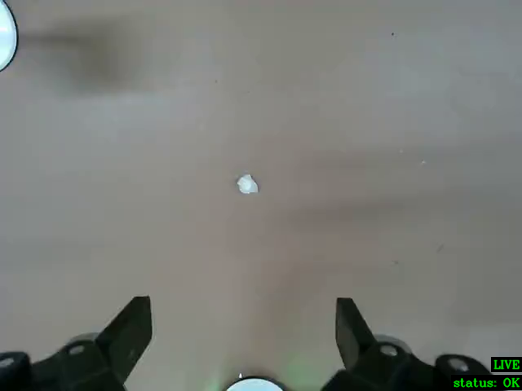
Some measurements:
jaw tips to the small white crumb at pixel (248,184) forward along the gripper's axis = 410 millimetres
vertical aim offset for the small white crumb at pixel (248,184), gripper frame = 26 millimetres up
